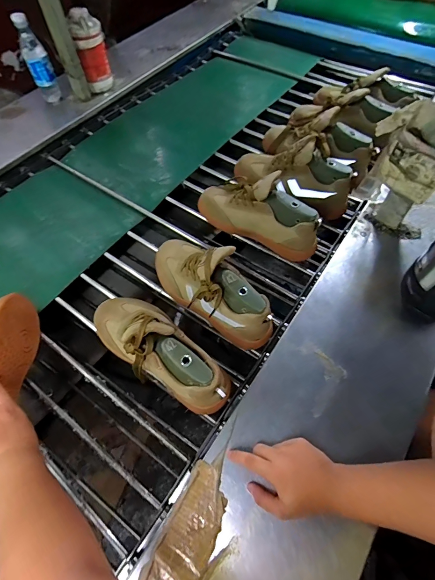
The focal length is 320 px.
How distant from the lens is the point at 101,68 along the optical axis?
3.129 ft

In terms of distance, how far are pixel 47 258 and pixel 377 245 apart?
0.710 m

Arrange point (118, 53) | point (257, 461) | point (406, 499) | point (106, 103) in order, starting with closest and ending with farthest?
1. point (406, 499)
2. point (257, 461)
3. point (106, 103)
4. point (118, 53)

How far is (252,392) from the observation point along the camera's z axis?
522 mm

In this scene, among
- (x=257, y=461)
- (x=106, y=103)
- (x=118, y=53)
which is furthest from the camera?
(x=118, y=53)

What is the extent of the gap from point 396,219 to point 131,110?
0.835 meters

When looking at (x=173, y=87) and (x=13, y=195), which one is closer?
(x=13, y=195)

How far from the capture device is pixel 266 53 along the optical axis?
1261 mm

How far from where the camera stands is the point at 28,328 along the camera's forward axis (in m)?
0.588

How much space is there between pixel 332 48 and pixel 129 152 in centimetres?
95.7

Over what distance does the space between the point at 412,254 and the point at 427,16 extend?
4.828 ft

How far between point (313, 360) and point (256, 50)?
130.3 cm

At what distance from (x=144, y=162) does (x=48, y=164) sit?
10.52 inches

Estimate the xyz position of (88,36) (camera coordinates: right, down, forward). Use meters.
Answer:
(-0.351, -0.687, 0.869)

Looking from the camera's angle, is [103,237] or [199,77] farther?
[199,77]

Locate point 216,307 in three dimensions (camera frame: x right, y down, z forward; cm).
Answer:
(-0.1, 3.0, 54.9)

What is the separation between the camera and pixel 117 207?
2.603 ft

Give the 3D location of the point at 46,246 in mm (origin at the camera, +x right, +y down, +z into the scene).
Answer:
(-386, -98, 723)

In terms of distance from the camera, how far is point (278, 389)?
0.521m

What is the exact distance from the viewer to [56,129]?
3.037 feet

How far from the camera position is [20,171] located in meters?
0.853

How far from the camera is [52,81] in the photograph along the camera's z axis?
0.941 meters

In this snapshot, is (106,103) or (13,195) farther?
(106,103)
